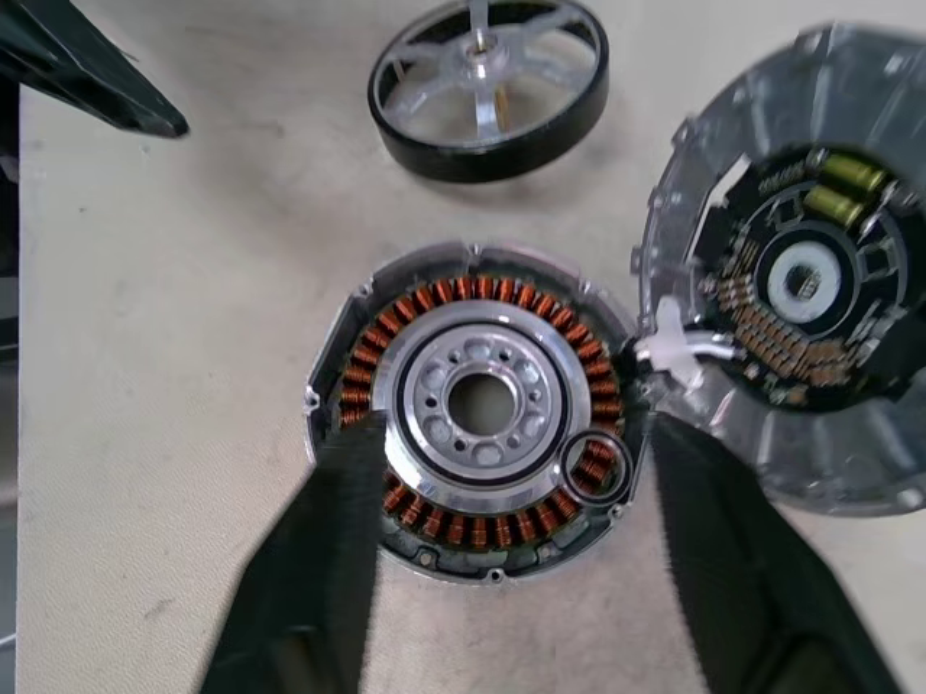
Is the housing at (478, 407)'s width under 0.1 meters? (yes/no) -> yes
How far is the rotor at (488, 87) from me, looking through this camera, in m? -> 0.183
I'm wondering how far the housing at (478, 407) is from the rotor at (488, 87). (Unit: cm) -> 10.3
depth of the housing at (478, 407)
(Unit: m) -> 0.154
